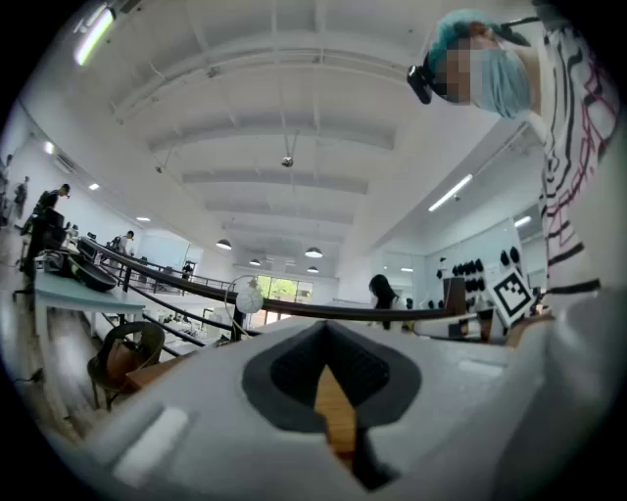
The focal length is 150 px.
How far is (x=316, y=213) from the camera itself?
16.432 ft

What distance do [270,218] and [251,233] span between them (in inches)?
51.14

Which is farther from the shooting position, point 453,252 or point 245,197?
point 245,197

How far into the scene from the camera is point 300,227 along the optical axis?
227.24 inches

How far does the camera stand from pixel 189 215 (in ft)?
13.459

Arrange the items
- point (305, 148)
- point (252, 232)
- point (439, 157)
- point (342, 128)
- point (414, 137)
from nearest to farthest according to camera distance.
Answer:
point (439, 157) < point (414, 137) < point (342, 128) < point (305, 148) < point (252, 232)

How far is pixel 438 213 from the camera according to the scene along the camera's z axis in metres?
3.133

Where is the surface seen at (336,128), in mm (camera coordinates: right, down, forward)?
(321, -2298, 2323)

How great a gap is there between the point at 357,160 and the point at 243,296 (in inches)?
140.22

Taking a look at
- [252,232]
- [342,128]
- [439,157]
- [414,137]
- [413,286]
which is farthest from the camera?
[252,232]

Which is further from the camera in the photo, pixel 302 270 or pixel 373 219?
pixel 302 270

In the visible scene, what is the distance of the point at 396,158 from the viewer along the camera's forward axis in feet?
7.660

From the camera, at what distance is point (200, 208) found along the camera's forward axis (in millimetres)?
4483

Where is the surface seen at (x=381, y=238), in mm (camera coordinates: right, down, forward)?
(1338, -257, 3046)

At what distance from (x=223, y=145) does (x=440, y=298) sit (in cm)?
672.0

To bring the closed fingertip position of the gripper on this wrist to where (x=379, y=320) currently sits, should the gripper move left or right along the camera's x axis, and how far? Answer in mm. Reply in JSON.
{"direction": "right", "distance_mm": 419}

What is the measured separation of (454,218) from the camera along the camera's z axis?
2.814 meters

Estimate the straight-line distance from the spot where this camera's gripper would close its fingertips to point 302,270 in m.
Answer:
6.928

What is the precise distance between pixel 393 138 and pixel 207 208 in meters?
6.310

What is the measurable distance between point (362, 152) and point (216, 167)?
390.6 cm

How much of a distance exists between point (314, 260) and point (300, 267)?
2.533 ft

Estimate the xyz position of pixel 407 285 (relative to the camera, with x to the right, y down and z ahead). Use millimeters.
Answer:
(2600, 1046, 3970)

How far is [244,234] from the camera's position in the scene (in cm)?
610.2

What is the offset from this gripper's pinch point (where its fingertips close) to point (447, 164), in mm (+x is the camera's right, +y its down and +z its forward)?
(1367, -975, 1054)

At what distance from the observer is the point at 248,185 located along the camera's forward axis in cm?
398.4

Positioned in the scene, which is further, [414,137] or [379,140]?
[379,140]

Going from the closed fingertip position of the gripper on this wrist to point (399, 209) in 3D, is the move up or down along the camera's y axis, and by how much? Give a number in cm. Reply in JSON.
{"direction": "up", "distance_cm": 74.0}
